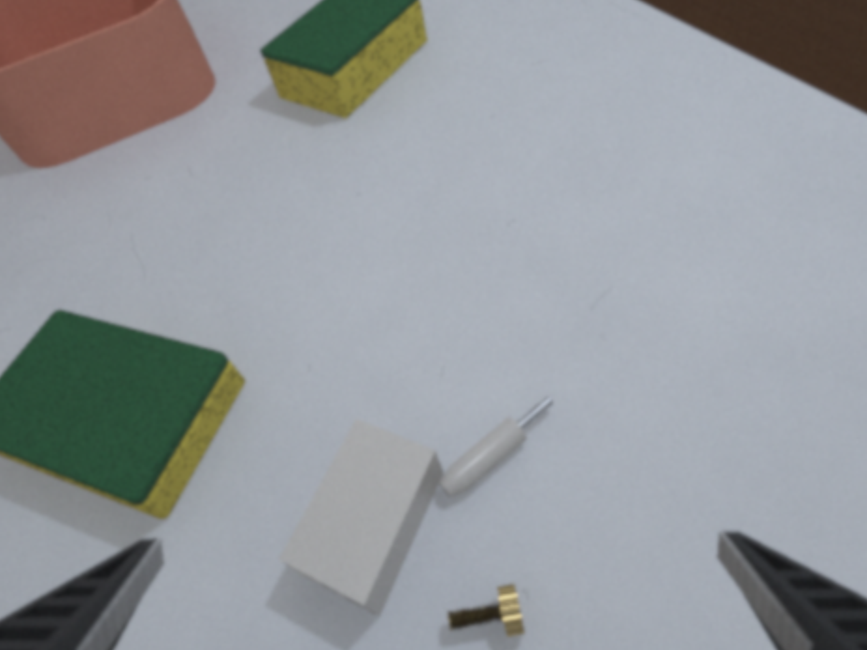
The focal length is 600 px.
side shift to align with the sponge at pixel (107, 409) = 0.13m left
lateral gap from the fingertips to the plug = 0.02m right
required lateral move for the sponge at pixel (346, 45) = left
